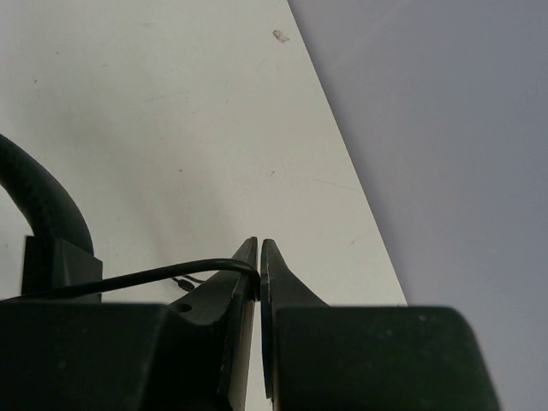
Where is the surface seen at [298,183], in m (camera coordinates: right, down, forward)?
(0.037, -0.041, 0.518)

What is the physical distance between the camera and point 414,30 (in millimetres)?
463

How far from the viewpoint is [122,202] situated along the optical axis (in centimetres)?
38.5

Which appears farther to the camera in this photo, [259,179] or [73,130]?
[259,179]

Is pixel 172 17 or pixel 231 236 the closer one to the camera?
pixel 231 236

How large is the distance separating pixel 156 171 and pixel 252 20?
33.0cm

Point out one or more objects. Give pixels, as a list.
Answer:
- cable [155,276]

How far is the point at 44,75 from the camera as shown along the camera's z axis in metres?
0.381

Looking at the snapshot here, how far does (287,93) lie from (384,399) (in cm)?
57.0

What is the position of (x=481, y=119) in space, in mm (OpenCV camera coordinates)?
(264, -116, 422)

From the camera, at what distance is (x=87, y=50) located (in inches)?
16.27

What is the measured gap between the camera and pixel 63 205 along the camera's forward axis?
0.390ft

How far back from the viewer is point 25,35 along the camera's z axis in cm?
38.2

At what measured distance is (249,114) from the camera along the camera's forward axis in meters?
0.509

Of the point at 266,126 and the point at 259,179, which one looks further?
the point at 266,126

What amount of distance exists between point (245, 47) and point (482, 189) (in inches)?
16.23

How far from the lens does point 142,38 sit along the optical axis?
0.454 m

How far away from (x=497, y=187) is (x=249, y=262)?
16.89 inches
